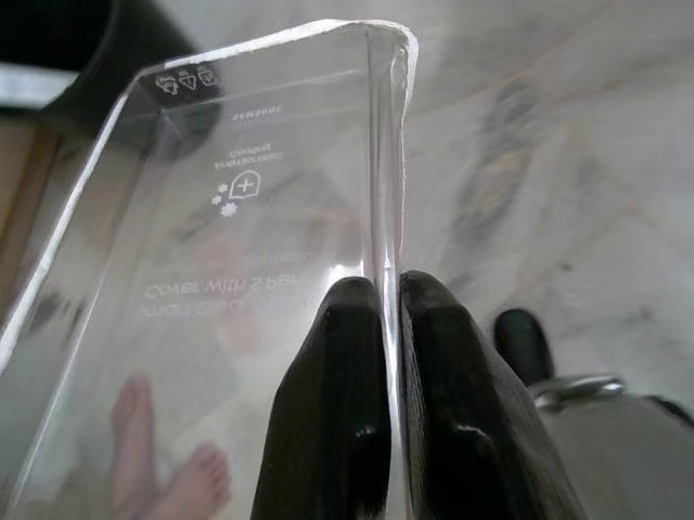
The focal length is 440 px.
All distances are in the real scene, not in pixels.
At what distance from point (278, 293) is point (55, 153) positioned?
1.00 meters

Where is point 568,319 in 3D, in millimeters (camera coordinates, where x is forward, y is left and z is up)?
(598, -293, -84)

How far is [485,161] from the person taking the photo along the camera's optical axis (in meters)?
0.65

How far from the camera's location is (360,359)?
67 millimetres

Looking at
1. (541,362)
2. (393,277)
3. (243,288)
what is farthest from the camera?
(541,362)

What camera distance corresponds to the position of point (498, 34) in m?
0.70

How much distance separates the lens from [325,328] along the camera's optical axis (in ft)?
0.25

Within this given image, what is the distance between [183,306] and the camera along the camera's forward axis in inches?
4.76

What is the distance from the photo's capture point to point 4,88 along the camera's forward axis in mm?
576

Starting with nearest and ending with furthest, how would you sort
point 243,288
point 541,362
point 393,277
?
1. point 393,277
2. point 243,288
3. point 541,362

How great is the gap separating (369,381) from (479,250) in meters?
0.61

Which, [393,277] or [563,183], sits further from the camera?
[563,183]

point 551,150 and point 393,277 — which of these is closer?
point 393,277

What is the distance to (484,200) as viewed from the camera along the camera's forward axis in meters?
0.65

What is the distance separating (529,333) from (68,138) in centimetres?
93.7

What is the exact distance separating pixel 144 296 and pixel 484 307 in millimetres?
569

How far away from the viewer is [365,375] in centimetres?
6.4

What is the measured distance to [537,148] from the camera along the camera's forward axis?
0.63 meters

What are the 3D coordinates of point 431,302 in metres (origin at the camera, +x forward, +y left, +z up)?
(0.077, -0.014, -0.008)

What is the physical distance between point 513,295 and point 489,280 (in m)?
0.04

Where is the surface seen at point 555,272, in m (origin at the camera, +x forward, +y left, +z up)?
(0.609, -0.280, -0.021)

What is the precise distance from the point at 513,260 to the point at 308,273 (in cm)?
56.4

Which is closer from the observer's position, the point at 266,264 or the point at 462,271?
the point at 266,264
